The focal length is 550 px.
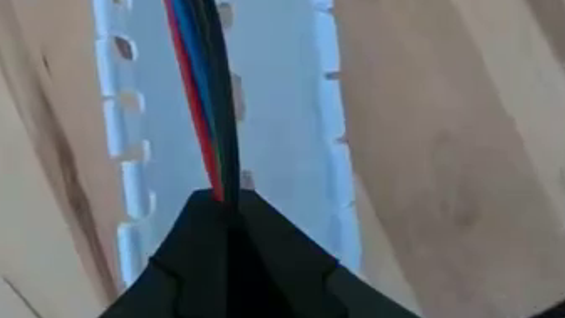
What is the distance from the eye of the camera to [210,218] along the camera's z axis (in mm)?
90

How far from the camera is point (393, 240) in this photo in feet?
0.53

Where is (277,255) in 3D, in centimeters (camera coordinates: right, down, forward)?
(-0.1, 1.4, 7.9)

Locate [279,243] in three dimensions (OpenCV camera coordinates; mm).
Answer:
(-1, 12, 83)

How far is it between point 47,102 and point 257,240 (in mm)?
103

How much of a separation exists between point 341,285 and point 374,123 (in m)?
0.09

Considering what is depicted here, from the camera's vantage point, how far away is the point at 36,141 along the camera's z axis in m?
0.16

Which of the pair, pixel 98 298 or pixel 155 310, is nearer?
pixel 155 310

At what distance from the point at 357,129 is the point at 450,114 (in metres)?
0.03

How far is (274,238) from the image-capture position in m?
0.08

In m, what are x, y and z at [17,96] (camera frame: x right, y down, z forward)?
(-0.082, -0.019, 0.157)

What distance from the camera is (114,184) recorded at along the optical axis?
160 millimetres

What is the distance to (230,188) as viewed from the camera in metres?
0.10

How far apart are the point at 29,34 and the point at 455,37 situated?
0.12 metres

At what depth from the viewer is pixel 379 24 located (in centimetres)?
15.6

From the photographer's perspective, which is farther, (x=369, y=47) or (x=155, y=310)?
(x=369, y=47)

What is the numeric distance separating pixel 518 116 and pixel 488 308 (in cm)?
5.4

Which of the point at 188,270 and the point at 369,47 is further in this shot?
the point at 369,47

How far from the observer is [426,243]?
0.532 ft

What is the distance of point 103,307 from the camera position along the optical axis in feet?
0.54

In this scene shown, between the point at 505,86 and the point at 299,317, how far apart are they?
113 mm
